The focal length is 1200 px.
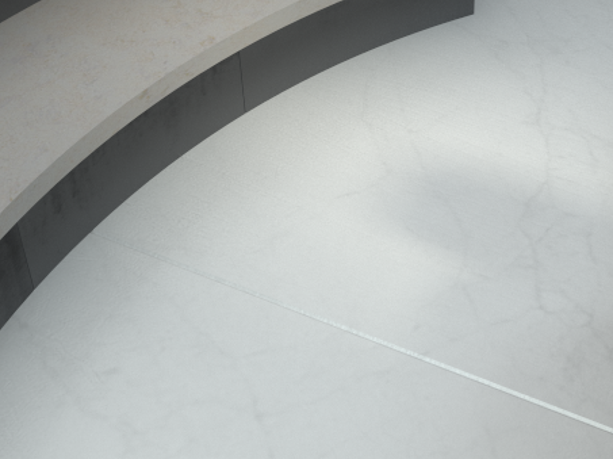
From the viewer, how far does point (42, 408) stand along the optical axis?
1.68 metres

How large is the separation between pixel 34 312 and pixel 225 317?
0.28 metres

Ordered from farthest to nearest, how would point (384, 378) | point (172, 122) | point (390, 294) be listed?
1. point (172, 122)
2. point (390, 294)
3. point (384, 378)

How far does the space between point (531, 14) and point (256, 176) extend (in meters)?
0.71

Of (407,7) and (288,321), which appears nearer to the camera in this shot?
(288,321)

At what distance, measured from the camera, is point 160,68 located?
196 cm

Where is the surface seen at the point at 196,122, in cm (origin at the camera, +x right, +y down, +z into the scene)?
(-19, -18, 206)

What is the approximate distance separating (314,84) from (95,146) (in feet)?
1.62

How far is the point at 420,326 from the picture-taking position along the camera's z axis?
5.72 feet

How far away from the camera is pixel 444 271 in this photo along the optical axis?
182cm

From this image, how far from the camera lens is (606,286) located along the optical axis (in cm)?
178

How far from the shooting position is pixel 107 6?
2.11 metres

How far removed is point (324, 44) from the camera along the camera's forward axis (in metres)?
2.20

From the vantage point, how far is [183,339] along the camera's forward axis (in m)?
1.76

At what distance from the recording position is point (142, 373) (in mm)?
1713

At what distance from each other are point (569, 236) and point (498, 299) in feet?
0.59

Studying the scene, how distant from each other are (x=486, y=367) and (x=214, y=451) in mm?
386

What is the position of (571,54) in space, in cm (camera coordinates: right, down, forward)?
(50, -33, 223)

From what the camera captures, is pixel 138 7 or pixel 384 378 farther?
pixel 138 7

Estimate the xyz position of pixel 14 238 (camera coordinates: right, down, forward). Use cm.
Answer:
(-42, 1, 176)

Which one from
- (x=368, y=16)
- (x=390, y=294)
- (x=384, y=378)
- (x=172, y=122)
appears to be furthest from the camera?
(x=368, y=16)

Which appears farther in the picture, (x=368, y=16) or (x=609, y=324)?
(x=368, y=16)

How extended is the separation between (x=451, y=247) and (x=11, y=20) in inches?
33.9
